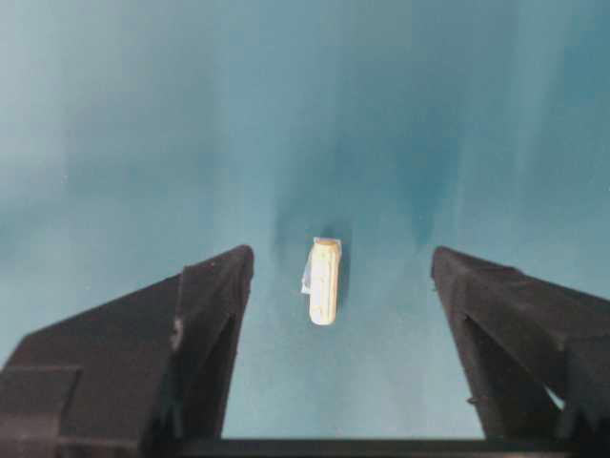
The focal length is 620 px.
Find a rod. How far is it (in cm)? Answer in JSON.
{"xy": [324, 281], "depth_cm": 15.3}
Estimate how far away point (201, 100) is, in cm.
14.9
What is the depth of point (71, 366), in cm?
7.8
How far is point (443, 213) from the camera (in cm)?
15.5
